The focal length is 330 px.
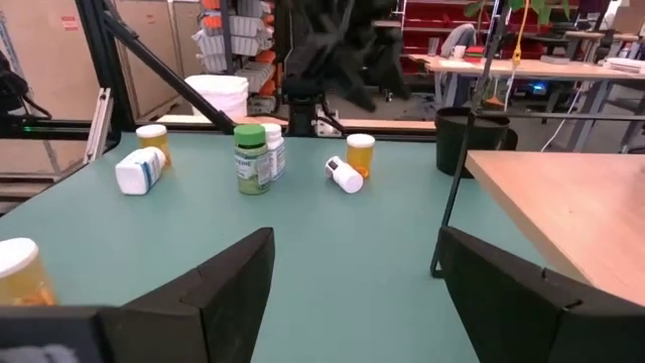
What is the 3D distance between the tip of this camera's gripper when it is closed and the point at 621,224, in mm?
179

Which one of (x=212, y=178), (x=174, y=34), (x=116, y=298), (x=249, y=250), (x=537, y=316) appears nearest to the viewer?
(x=537, y=316)

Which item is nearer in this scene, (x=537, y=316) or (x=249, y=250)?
(x=537, y=316)

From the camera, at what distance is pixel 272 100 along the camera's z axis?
10.608ft

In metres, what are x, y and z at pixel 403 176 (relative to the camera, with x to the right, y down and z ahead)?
(0.133, -0.010, 0.548)

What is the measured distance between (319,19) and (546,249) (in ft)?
1.112

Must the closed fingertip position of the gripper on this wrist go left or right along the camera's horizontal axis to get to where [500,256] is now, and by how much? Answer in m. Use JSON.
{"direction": "right", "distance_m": 0.033}

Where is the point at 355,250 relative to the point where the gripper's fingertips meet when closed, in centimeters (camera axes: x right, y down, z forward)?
(2.6, 6.1, 27.3)

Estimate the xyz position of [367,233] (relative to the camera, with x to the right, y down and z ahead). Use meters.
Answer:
(0.054, 0.064, 0.411)

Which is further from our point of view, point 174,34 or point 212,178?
point 174,34

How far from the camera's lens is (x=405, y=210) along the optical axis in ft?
1.510

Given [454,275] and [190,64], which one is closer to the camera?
[454,275]

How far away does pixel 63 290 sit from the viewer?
314mm

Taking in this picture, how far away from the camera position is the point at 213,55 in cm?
253.7

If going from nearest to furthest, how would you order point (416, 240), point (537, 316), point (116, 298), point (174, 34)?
point (537, 316), point (116, 298), point (416, 240), point (174, 34)

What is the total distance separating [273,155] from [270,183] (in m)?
0.043

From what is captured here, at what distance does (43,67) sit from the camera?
1.858 metres

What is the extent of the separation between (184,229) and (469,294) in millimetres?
383

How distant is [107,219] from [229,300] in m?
0.435

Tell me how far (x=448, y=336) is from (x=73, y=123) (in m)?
0.798

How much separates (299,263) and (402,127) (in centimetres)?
47.4

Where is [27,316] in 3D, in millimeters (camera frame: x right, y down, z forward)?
(-32, 14, 34)

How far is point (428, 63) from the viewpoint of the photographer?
246.8 cm

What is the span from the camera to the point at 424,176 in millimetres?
551

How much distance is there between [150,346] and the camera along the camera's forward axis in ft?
0.144

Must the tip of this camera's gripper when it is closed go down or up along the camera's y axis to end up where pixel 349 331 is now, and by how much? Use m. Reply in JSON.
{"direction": "down", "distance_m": 0.113}

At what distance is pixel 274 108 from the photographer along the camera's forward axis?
10.756 feet
